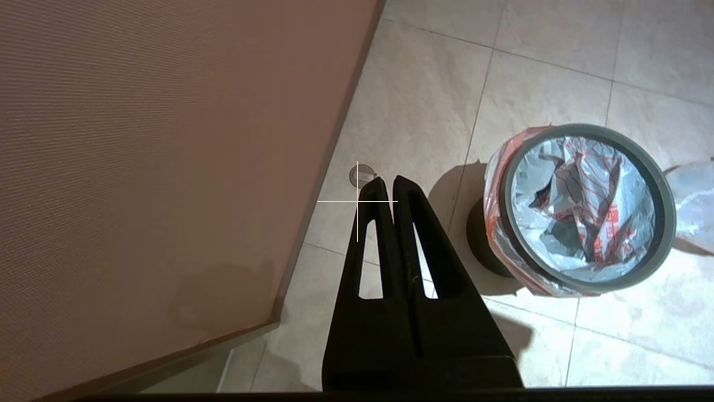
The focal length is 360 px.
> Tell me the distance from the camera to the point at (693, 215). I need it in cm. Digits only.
72.8
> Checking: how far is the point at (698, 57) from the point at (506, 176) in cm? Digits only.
79.7
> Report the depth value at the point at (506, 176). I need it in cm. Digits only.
53.1
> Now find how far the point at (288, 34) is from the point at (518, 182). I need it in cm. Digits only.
39.5
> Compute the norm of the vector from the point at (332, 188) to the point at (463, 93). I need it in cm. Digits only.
40.2
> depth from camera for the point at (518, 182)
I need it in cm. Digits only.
56.1
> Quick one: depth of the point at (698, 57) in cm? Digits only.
89.4
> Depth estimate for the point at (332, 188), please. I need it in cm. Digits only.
83.3
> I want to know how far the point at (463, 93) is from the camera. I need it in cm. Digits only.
89.1
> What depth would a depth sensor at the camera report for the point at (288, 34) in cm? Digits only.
42.3
